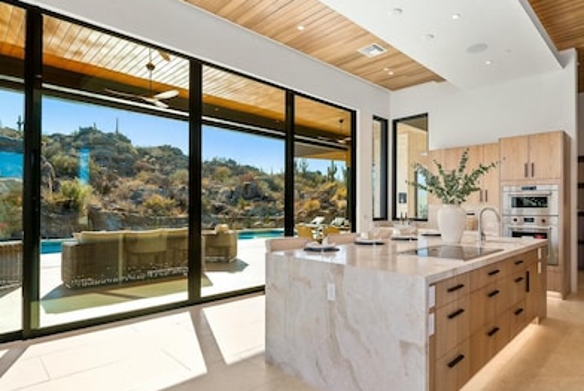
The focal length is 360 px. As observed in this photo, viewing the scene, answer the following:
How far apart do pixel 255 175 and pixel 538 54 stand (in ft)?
13.1

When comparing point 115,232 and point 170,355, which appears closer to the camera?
point 170,355

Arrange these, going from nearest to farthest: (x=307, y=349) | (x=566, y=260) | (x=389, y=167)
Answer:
(x=307, y=349) → (x=566, y=260) → (x=389, y=167)

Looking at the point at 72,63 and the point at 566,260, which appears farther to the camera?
the point at 566,260

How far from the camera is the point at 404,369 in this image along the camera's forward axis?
1.81 m

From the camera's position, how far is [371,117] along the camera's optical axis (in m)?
6.78

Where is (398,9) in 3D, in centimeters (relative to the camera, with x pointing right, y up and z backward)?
(108, 182, -356)

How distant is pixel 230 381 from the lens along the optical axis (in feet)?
8.37

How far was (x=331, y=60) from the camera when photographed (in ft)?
19.2

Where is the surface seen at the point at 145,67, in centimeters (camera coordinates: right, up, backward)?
(-158, 140, -433)

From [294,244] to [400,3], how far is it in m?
2.48

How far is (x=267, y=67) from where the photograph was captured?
17.1ft

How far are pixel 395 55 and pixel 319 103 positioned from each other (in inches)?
55.1

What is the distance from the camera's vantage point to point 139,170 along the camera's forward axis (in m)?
4.20

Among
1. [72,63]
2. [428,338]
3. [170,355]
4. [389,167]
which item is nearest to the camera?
[428,338]

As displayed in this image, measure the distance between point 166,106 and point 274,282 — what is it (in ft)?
8.88

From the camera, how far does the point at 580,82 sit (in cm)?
603

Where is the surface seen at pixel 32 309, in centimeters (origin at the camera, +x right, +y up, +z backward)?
(-226, -103, -349)

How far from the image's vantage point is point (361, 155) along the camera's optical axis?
6513mm

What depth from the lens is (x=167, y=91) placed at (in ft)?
14.6

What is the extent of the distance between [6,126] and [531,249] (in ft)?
15.7

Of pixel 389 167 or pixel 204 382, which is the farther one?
pixel 389 167

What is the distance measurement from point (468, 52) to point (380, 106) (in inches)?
103
